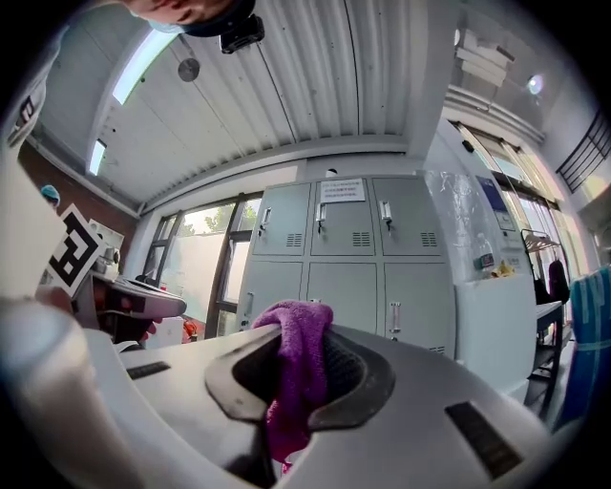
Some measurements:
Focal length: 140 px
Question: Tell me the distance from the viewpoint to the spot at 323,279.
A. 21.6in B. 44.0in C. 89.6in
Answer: A.

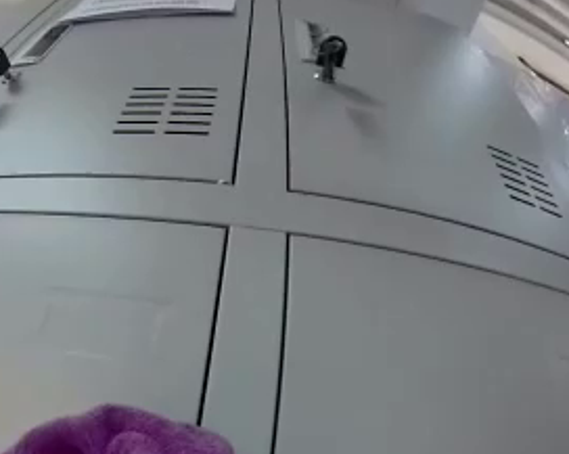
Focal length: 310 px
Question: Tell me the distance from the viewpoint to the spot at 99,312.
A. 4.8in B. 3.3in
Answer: A.

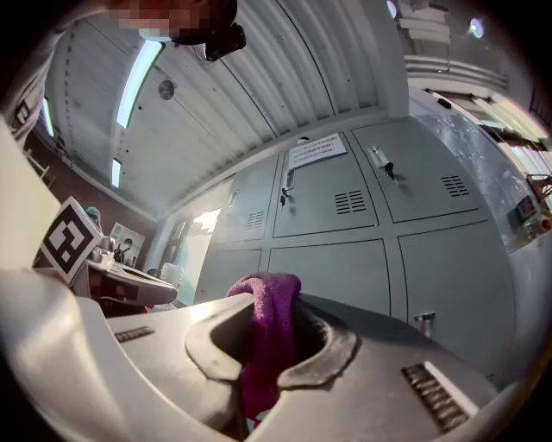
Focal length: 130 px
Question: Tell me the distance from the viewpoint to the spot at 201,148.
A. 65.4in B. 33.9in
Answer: A.

